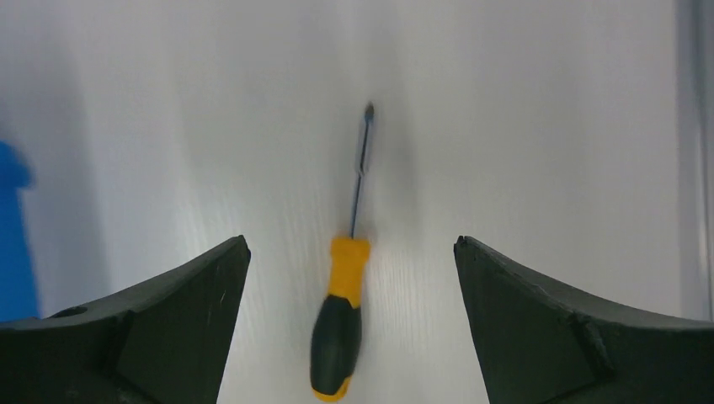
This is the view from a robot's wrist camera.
The depth of pixel 255,367 is 26.5 cm.
The camera is separated from pixel 381,82 by 25.6 cm.
Along the camera's viewing axis, pixel 148,376 is 7.8 cm out.
From the lens, pixel 260,130 is about 25.6 cm away.
Seen from the camera, pixel 251,290 lies at a depth of 26.2 cm.
From where the picture was taken, pixel 281,156 is about 25.7 cm away.
